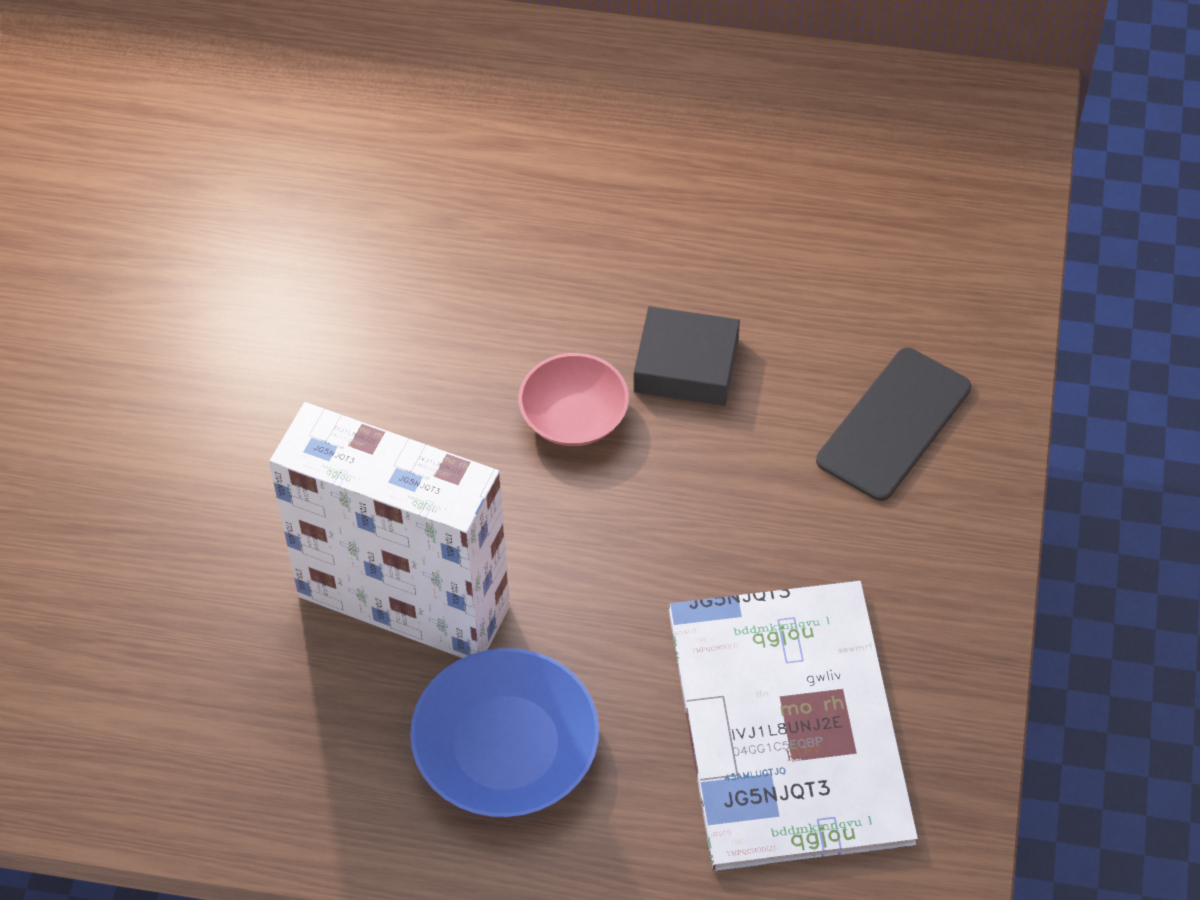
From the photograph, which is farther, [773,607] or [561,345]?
[561,345]

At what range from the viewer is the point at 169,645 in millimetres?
1979

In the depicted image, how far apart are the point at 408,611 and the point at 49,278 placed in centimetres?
50.4

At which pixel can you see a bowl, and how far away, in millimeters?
(573, 399), 2105 millimeters

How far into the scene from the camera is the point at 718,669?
6.395 ft

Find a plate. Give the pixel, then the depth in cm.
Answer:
(504,732), 192.9 cm

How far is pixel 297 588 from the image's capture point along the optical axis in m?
1.99

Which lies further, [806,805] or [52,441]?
[52,441]

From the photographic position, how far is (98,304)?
217.1 centimetres

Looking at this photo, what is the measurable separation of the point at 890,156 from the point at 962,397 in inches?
10.99

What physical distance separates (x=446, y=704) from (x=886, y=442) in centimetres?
44.0

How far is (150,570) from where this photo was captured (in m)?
2.02

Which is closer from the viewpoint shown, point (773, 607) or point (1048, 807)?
point (773, 607)

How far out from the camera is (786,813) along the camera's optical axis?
6.166ft

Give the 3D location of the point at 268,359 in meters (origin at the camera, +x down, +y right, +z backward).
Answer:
(-0.079, -0.288, -2.136)

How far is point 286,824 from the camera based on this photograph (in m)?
1.89

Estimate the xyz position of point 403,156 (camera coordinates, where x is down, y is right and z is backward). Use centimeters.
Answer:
(-27.0, -18.1, -226.3)

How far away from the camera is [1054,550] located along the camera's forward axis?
9.277 feet

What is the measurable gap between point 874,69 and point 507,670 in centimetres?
73.0
